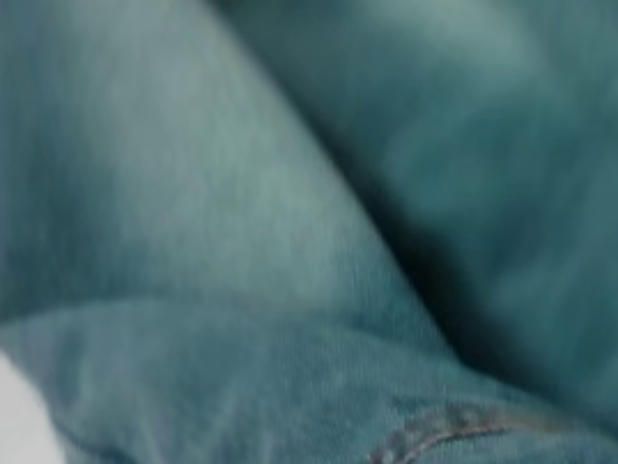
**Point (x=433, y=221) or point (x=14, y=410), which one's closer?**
point (x=433, y=221)

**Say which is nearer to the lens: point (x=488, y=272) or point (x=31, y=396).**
point (x=488, y=272)

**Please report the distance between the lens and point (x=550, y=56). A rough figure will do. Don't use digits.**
forty-three centimetres

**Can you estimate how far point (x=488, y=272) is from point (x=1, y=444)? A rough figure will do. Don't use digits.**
eighteen centimetres

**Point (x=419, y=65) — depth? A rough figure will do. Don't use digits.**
forty-six centimetres

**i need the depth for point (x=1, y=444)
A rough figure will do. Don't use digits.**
forty-eight centimetres

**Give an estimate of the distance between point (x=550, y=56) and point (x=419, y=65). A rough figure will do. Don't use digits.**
five centimetres

